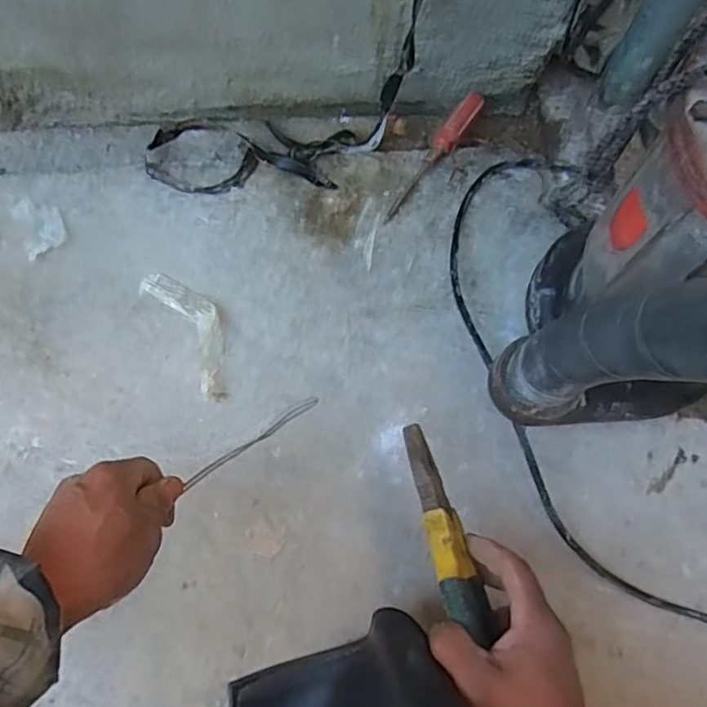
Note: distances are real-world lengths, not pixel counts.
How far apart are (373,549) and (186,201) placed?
1.167ft

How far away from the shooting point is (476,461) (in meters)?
0.53

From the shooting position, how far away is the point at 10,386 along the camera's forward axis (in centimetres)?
55.3

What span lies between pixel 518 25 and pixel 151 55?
307 mm

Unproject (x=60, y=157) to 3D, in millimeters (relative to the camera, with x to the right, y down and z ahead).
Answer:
(-290, -194, 624)

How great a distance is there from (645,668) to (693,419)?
0.21 meters

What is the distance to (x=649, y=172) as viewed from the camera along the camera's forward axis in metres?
0.34

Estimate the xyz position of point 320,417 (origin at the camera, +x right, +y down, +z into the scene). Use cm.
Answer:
(-2.9, 5.5, 54.4)

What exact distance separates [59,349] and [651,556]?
53.5cm

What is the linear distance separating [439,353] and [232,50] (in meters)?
0.31

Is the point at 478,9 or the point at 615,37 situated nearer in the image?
the point at 478,9

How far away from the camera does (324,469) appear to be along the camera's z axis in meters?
0.53

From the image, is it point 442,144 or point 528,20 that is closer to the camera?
point 528,20

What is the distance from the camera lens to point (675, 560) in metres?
0.52

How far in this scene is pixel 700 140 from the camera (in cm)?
27.8

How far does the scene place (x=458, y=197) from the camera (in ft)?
1.94

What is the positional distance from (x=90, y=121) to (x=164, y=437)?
0.32 meters

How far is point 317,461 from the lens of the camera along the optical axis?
0.54 meters

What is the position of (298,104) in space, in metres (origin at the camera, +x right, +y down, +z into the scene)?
(-0.053, -0.239, 0.608)

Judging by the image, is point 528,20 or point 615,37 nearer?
point 528,20

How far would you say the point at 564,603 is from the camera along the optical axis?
50.9cm
